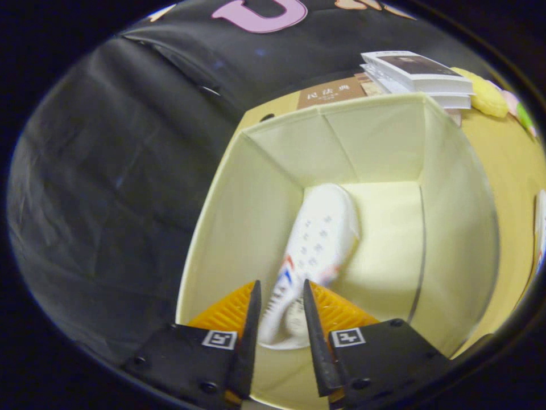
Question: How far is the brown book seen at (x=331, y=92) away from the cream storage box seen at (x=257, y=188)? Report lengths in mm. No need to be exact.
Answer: 364mm

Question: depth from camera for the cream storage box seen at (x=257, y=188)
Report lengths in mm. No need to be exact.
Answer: 226mm

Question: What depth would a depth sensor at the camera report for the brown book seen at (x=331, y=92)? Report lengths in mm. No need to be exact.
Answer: 366mm

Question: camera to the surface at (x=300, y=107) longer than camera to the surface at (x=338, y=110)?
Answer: yes

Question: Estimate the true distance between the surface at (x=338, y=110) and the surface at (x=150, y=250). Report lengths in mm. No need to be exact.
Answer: 682mm

